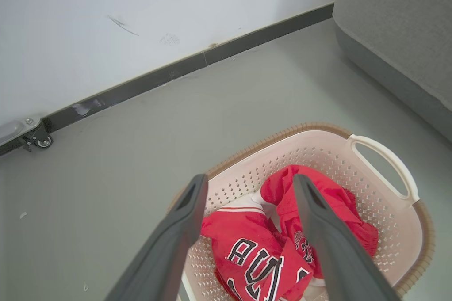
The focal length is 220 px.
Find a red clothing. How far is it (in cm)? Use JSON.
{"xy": [238, 229], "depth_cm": 30.4}
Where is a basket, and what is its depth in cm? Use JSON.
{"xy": [384, 204], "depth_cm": 30.1}
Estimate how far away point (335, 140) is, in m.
0.327
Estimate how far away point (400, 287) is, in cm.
21.9
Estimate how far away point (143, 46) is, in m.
0.532
